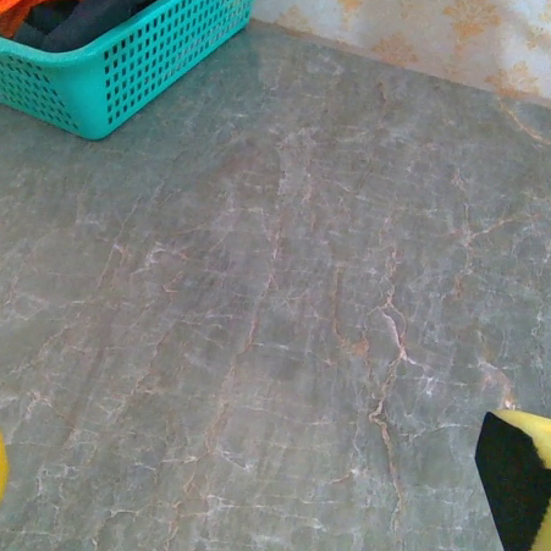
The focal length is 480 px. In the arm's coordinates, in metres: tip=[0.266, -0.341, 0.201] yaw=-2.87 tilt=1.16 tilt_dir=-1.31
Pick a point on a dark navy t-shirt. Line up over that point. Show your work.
Dark navy t-shirt: at (94, 16)
Where the gripper would land: below the picture
Error right in the picture ≈ -0.114 m
Error up in the picture ≈ 0.357 m
Picture right, in the arm's axes = (cos(yaw), sin(yaw)) = (cos(-2.87), sin(-2.87)) = (-0.963, -0.268)
Picture up, in the arm's axes = (-sin(yaw), cos(yaw)) = (0.268, -0.963)
Move = error right × picture right + error up × picture up = -0.114 × (-0.963, -0.268) + 0.357 × (0.268, -0.963) = (0.205, -0.313) m
Goal = tip + move = (0.266, -0.341) + (0.205, -0.313) = (0.471, -0.654) m
Length of the move = √(0.205² + (-0.313)²) = 0.374 m
Lined up before the move (within 0.02 m)? 0.374 ≥ 0.02, so no
